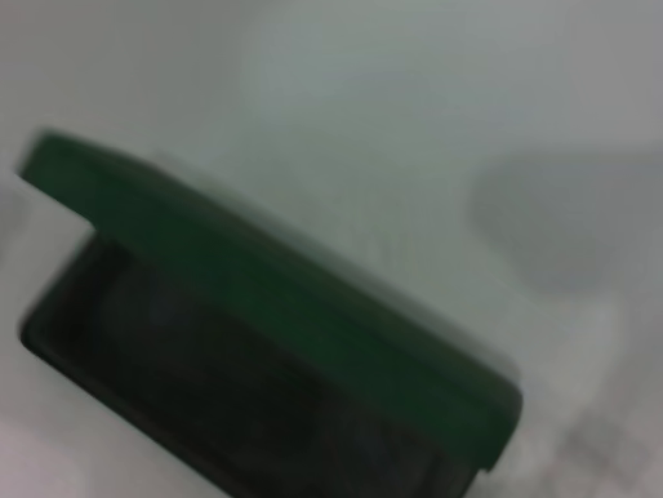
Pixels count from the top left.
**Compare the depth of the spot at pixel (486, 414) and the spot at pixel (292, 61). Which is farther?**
the spot at pixel (292, 61)

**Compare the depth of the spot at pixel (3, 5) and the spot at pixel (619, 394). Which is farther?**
the spot at pixel (3, 5)

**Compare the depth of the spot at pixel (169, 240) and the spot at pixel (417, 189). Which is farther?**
the spot at pixel (417, 189)

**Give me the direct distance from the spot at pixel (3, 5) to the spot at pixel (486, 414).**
10.7 in

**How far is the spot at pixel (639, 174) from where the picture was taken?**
11.2 in

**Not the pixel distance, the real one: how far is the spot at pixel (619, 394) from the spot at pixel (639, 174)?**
3.1 in

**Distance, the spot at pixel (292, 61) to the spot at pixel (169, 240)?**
5.0 in

